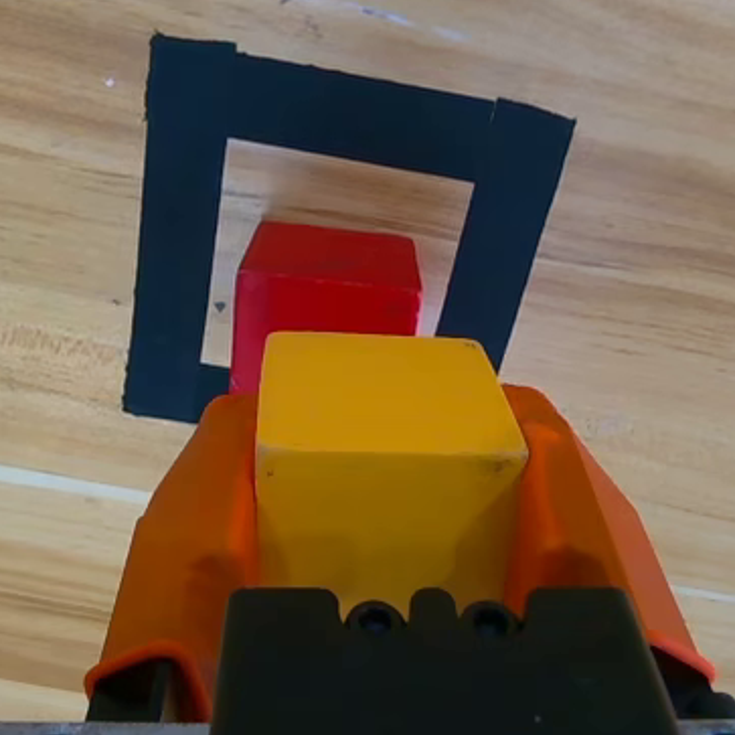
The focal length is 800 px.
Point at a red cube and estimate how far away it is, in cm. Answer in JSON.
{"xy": [308, 278], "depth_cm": 16.9}
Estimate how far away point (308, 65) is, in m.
0.188
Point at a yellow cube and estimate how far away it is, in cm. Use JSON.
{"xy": [389, 436], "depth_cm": 11.7}
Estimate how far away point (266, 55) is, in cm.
18.7
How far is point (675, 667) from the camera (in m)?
0.090
